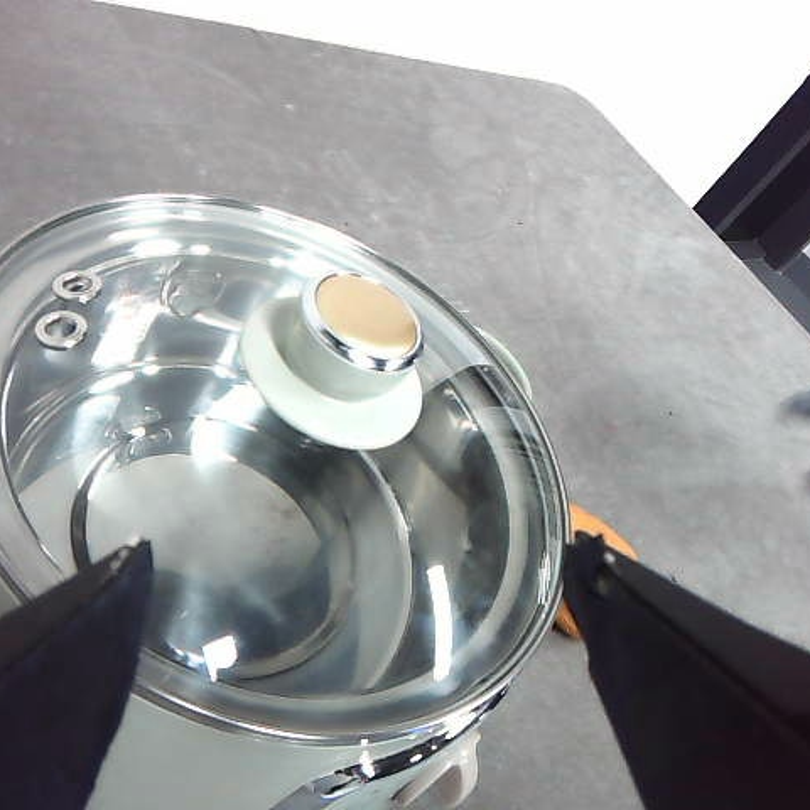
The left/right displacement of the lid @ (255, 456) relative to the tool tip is 5.2 cm to the left.
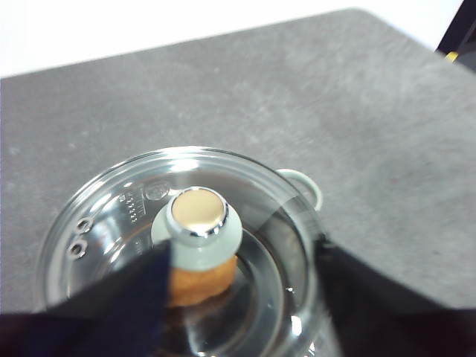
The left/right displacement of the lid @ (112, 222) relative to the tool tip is 12.5 cm to the left.
